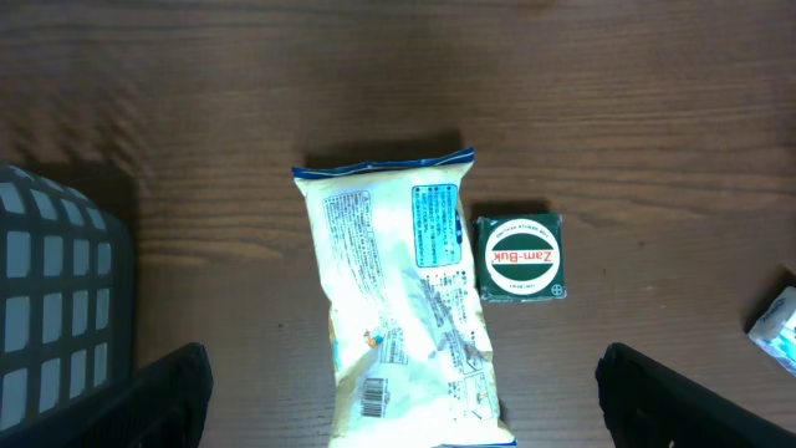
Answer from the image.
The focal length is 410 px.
Q: Give your best guess for how wide the green Zam-Buk box at pixel (520, 249) is. Reply in plain English.
A: To fit around the green Zam-Buk box at pixel (520, 249), the fingers should spread 6.3 centimetres.
